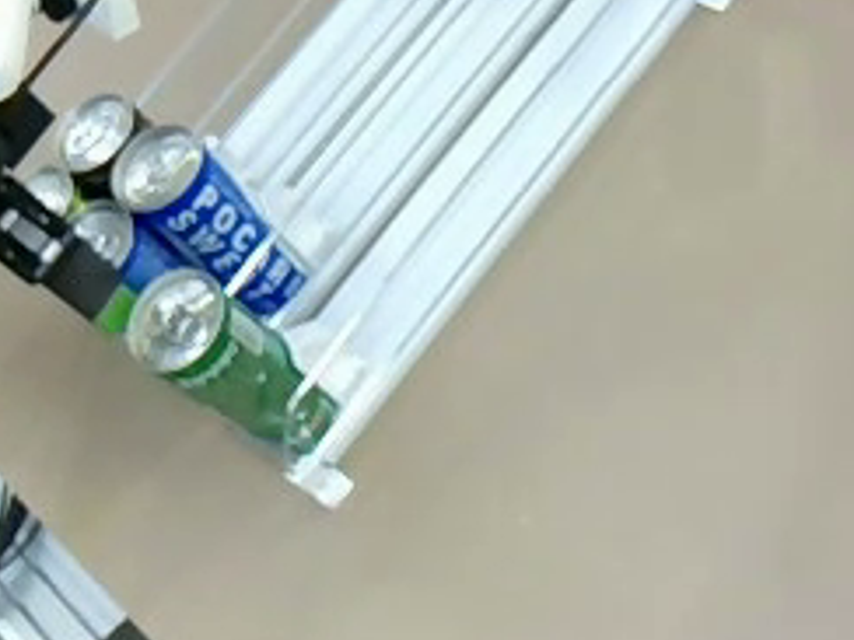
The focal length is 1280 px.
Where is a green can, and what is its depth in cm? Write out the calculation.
Location: (190, 337)
Edges: (202, 401), (265, 326)
Span in the image = sqrt((265 - 202)**2 + (401 - 326)**2) = 98 px
Real span ~ 4.7 cm
Distance = focal length * real span / span in the image = 1280 * 4.7 / 98 = 61.4 cm
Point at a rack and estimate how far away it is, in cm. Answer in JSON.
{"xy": [400, 85], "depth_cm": 77.5}
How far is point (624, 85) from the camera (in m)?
0.716
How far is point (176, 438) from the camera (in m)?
0.737
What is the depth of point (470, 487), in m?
0.660
